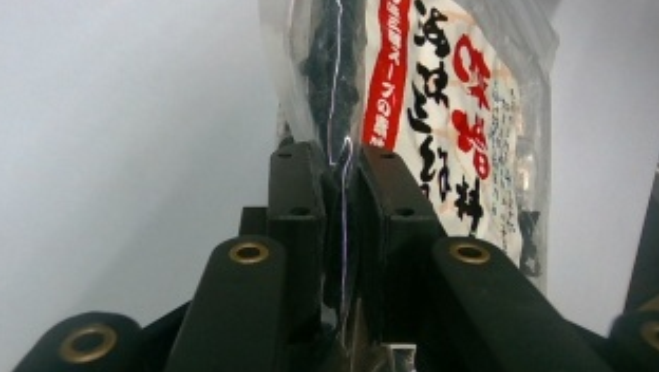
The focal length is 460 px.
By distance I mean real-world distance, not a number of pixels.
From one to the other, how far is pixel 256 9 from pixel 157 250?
0.499 ft

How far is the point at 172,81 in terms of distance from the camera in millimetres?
230

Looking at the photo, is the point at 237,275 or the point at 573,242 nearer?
the point at 237,275

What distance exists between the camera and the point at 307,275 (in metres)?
0.083

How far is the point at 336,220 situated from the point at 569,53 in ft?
0.974

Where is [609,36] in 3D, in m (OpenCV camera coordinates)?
(0.201, -0.107, 0.347)

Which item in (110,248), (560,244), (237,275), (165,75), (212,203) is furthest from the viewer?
(560,244)

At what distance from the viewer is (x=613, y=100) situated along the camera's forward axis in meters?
0.319

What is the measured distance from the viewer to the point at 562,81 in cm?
31.1

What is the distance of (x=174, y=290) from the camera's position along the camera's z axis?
0.612ft

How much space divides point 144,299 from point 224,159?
74 millimetres

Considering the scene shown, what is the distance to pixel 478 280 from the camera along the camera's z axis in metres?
0.070

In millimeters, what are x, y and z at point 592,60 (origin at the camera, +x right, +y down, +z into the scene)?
(181, -87, 331)

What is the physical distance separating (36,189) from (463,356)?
0.629 feet

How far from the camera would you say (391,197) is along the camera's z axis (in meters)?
0.088

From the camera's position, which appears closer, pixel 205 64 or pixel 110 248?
pixel 110 248

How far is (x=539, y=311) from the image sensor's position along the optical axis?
0.063m

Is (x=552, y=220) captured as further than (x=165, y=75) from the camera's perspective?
Yes

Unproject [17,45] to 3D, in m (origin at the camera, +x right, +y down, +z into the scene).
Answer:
(-0.151, -0.068, 0.215)

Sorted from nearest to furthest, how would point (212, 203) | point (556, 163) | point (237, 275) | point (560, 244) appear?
point (237, 275) < point (212, 203) < point (560, 244) < point (556, 163)

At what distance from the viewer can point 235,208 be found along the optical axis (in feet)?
0.688

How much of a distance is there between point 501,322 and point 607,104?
30.8 centimetres

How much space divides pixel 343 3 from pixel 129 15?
172mm
